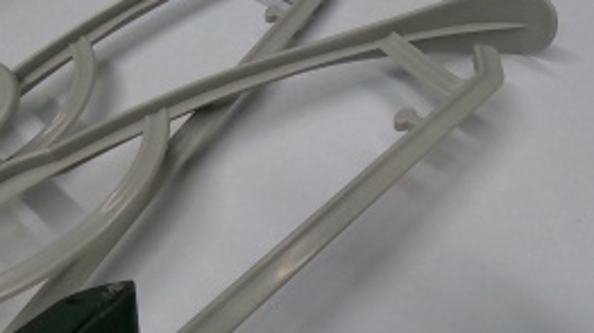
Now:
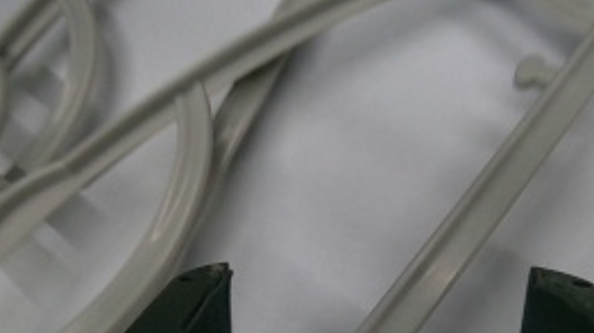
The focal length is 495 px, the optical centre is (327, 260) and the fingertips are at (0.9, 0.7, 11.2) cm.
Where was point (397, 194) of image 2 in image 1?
[306, 203]
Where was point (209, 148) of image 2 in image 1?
[162, 155]
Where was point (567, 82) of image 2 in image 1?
[428, 127]
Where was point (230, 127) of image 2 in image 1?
[184, 143]
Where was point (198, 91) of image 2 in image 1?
[162, 114]
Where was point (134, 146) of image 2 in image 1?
[109, 147]
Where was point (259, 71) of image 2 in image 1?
[217, 107]
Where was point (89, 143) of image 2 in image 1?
[72, 138]
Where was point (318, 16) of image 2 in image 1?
[266, 71]
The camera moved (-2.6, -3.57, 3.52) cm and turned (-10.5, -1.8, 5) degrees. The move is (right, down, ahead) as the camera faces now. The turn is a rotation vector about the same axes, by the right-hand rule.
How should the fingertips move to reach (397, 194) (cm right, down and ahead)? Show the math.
Match in image 1: (306, 203)
Lens distortion: small
With the camera's turn undone = (306, 203) rotated by (10.5, 1.8, -5) degrees = (312, 110)
Parallax in x = 312 - 397 = -85 px
Pixels from centre = 312 - 327 = -15 px
Depth = (focal length * move right - pixels from centre * move ahead) / parallax = (495 * (-2.6) - (-15) * 3.52) / (-85) = (-1287 - (-52.8)) / (-85) = -1234.2 / (-85) = 14.5 cm
Right of the camera = (x - centre x) * depth / focal length = (397 - 327) * 14.5 / 495 = 2.1 cm
Down from the camera = (y - centre y) * depth / focal length = (194 - 260) * 14.5 / 495 = -1.9 cm
From the fingertips = (right, down, depth) - fingertips = (2.1, -1.9, 14.5) - (0.9, 0.7, 11.2) = (1.2, -2.6, 3.3) cm
Between the fingers? no
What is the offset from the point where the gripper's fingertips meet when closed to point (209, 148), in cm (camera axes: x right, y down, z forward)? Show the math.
Match in image 1: (162, 155)
Lens distortion: small
With the camera's turn undone = (162, 155) rotated by (10.5, 1.8, -5) degrees = (158, 72)
Parallax in y = 72 - 148 = -76 px
Pixels from centre = 72 - 260 = -188 px
Depth = (focal length * move down - pixels from centre * move ahead) / parallax = (495 * (-3.57) - (-188) * 3.52) / (-76) = (-1767.15 - (-661.76)) / (-76) = -1105.39 / (-76) = 14.5 cm
Right of the camera = (x - centre x) * depth / focal length = (209 - 327) * 14.5 / 495 = -3.5 cm
Down from the camera = (y - centre y) * depth / focal length = (148 - 260) * 14.5 / 495 = -3.3 cm
From the fingertips = (right, down, depth) - fingertips = (-3.5, -3.3, 14.5) - (0.9, 0.7, 11.2) = (-4.4, -4.0, 3.3) cm
Between the fingers? no
